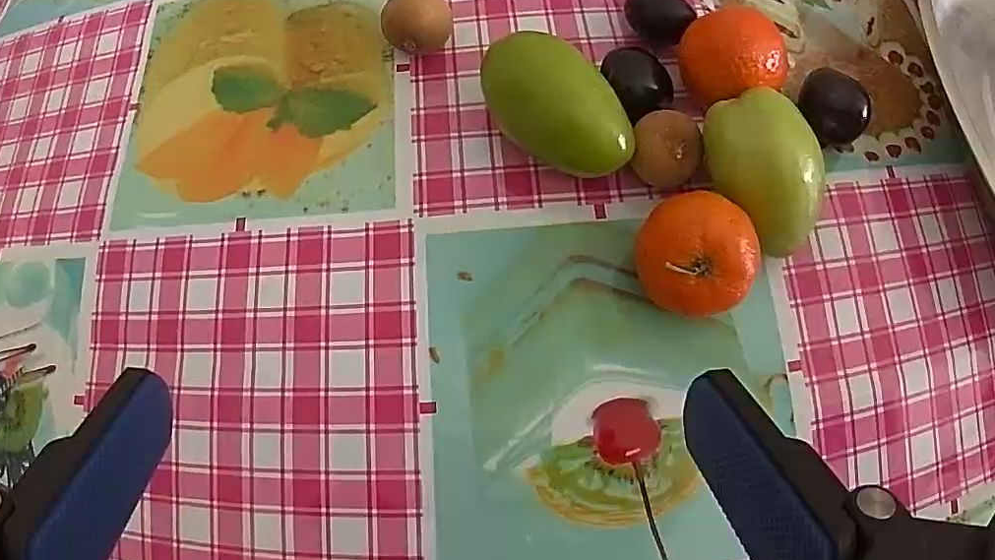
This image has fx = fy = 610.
**What is the longest measurement of the green mango located at (545, 95) (cm)? Tell me briefly.**
5.6 cm end to end.

**I'm about to grab the green mango located at (545, 95). How wide is it (cm)? Tell me briefly.**
About 3.5 cm, judging by the image.

**What's the 3D distance the small brown fruit located at (414, 20) to the round orange located at (699, 255) (cm)? Tell me briefly.**
12.6 cm

